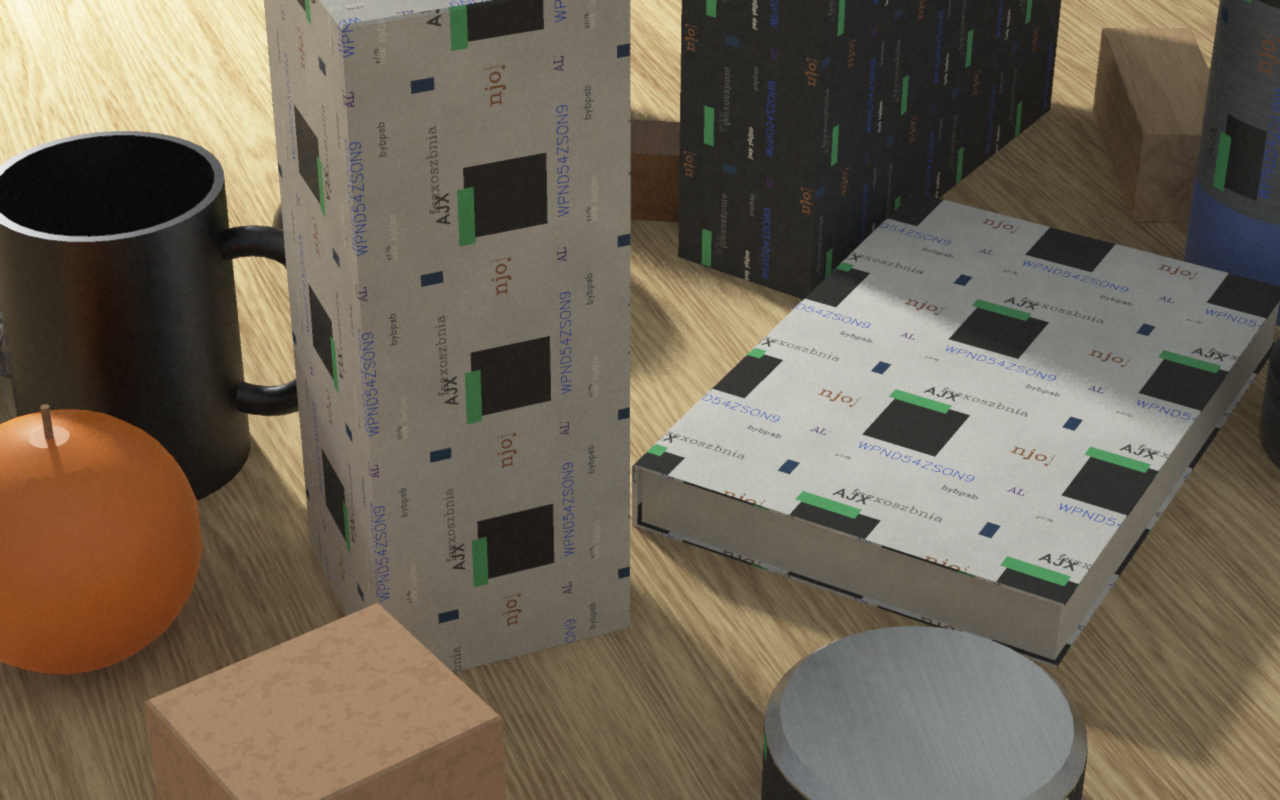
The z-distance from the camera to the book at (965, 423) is 78.8 cm.
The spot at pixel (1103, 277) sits 86.8 cm from the camera.
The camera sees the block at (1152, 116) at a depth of 94.3 cm.
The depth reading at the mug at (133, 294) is 74.3 cm.
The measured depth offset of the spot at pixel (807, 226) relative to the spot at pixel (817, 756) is 24.8 cm.
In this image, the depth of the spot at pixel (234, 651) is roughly 72.7 cm.
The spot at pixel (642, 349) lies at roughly 87.1 cm from the camera.
